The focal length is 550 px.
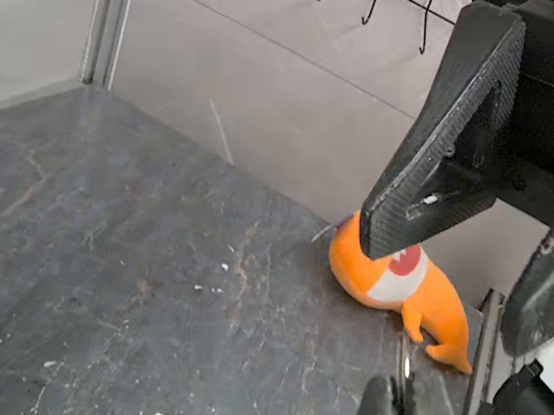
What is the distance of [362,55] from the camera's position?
79.9 centimetres

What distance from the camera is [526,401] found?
1.583 ft

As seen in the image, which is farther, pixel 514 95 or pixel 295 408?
pixel 295 408

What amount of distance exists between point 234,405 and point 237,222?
0.860ft

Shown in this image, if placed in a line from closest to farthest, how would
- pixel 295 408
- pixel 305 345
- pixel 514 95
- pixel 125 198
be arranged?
pixel 514 95 < pixel 295 408 < pixel 305 345 < pixel 125 198

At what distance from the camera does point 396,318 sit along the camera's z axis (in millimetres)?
733

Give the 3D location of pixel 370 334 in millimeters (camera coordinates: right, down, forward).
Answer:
(120, 140, 703)

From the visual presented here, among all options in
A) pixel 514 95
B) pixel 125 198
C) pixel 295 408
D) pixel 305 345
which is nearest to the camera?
pixel 514 95

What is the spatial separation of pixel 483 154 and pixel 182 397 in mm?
477

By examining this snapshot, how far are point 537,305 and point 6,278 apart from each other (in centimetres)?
60.9

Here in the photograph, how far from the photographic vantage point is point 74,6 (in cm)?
90.2

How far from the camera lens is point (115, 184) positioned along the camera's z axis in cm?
79.4

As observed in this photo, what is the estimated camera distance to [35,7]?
0.843 meters

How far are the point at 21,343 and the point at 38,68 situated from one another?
0.467 meters

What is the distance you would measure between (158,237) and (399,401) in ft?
2.185

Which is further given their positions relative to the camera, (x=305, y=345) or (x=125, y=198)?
(x=125, y=198)

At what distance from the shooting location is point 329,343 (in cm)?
67.7

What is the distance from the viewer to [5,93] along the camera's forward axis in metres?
0.888

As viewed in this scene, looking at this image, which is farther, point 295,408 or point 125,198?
point 125,198

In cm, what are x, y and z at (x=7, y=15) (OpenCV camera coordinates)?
(-35.0, -24.8, 81.4)

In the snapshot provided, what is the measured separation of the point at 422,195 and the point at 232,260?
0.605 m

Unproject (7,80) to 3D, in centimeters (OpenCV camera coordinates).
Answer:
(-36.9, -17.9, 88.0)

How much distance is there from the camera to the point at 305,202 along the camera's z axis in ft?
3.098
